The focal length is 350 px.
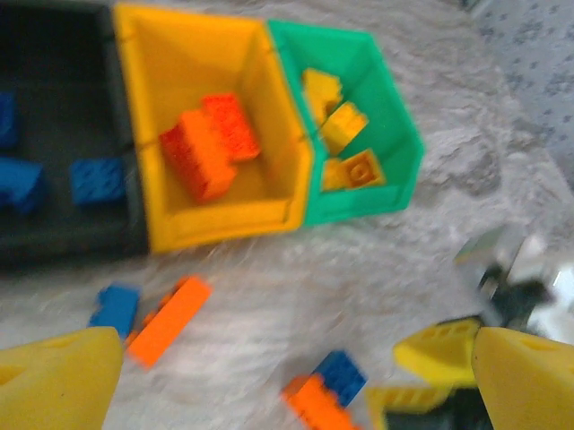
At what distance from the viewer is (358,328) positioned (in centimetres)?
31.6

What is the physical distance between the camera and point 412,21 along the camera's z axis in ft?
1.815

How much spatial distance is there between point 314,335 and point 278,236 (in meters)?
0.091

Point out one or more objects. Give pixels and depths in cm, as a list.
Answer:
- green bin (359, 204): 32.1 cm
- orange bin (224, 224): 26.5 cm
- black bin (54, 246): 21.7 cm

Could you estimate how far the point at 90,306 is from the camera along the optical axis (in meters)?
0.246

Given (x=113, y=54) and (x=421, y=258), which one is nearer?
(x=113, y=54)

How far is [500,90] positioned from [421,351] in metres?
0.520

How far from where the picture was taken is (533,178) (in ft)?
1.673

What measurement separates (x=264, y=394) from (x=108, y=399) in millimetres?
200

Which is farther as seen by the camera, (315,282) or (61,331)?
(315,282)

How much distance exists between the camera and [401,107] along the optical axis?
333mm

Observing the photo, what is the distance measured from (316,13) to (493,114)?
1.015ft

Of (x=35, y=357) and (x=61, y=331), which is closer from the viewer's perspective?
(x=35, y=357)

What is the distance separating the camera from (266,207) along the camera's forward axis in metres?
0.277

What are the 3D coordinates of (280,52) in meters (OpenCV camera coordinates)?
(-0.010, -0.140, 0.300)

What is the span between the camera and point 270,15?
43.3 cm

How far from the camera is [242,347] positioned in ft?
0.897

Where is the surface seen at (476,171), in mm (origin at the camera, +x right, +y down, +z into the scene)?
(247, -59, 467)
